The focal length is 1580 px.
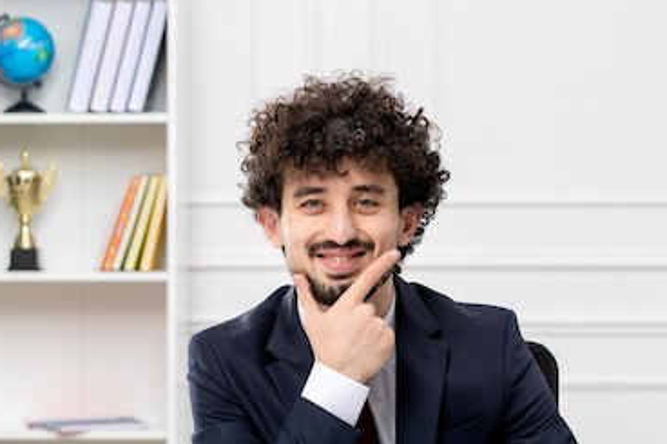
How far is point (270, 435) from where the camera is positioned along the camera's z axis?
199 centimetres

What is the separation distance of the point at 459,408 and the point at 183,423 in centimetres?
196

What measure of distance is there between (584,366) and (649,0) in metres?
0.94

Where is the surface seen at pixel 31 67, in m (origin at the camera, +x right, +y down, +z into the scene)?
(-0.73, -0.37, 3.88)

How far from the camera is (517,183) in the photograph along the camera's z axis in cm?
398

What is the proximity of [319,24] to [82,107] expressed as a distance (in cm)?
63

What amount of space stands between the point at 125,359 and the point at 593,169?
1.28 metres

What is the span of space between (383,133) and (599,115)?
1977 mm

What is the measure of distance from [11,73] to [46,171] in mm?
266

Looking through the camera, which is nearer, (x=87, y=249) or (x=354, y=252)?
(x=354, y=252)

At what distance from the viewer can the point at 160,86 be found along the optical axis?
3989 mm

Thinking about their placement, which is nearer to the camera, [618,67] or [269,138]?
[269,138]

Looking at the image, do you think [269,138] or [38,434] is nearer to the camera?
[269,138]

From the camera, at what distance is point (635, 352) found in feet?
12.9

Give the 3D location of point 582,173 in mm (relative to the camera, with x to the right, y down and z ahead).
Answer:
(630, -124, 3974)

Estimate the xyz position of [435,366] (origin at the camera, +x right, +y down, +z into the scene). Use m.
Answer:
(0.13, 0.19, 2.04)

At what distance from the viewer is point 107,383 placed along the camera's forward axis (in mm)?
4011

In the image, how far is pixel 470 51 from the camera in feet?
13.1

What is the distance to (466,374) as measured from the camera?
2046 mm

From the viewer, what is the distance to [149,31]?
3870 mm

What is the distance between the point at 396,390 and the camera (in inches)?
80.4
